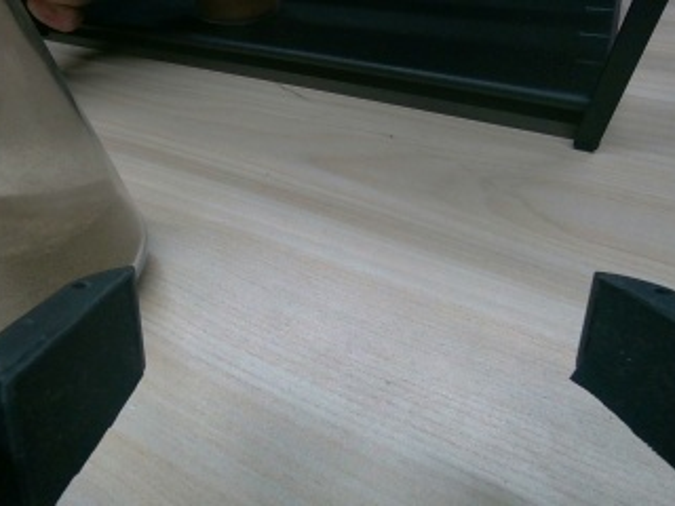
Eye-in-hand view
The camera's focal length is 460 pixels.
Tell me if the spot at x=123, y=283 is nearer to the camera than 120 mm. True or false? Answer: True
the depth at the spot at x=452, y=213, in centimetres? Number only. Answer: 23.6
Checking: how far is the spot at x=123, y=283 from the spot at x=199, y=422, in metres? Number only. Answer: 0.098
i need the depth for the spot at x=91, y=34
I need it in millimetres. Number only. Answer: 404
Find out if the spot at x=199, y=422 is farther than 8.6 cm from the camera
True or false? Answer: True
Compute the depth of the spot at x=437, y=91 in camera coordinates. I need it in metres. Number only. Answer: 0.302
